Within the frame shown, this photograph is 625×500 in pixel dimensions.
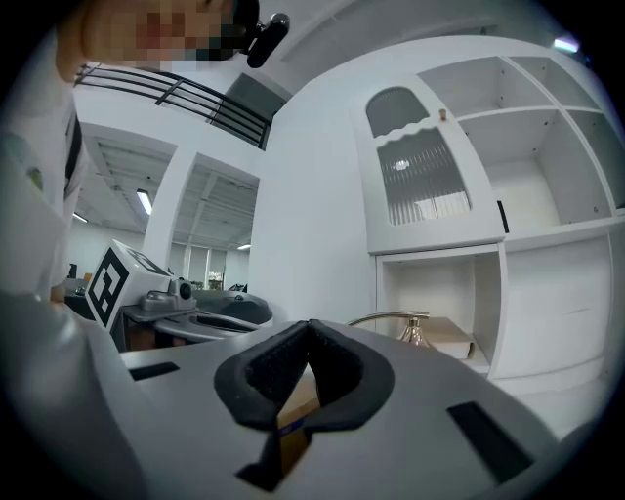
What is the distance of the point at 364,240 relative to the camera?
63.1 centimetres

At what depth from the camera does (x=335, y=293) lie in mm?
695

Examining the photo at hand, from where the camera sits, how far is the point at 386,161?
34.9 centimetres

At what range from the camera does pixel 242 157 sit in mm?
1529

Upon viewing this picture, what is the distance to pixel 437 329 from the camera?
0.293 metres

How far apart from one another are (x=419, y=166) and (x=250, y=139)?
2375 mm

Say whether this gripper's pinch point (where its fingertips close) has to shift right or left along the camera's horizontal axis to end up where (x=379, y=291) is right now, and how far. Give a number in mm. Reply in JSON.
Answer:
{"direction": "right", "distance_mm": 166}

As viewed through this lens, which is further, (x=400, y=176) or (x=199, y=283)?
(x=199, y=283)

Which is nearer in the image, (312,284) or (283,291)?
(312,284)

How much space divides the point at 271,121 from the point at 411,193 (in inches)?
108.68

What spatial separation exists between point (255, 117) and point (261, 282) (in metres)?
2.552

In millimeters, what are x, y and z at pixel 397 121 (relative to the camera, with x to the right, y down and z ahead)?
(255, -376, 327)

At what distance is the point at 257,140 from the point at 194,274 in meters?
5.594

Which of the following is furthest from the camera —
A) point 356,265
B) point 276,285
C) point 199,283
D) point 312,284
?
point 199,283

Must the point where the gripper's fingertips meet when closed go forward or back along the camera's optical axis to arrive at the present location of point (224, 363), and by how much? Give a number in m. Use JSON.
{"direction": "back", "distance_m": 0.058}

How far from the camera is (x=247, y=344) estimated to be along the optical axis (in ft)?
0.223

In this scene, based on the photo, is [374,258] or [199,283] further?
[199,283]

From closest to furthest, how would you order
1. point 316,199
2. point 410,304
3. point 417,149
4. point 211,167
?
point 417,149, point 410,304, point 316,199, point 211,167

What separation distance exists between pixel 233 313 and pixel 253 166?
1.706 m

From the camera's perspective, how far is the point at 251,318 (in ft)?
2.175

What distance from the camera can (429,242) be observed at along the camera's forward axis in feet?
0.847

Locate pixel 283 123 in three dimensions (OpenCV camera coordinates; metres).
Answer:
(-0.386, -1.637, 1.610)

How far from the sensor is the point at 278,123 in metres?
1.740

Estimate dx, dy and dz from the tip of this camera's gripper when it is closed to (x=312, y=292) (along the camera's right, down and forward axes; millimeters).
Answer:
(8, 201, 691)

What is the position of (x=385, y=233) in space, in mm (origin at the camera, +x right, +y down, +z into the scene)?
(170, -30, 327)

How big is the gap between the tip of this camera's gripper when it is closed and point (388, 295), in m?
0.313

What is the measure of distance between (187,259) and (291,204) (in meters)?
5.916
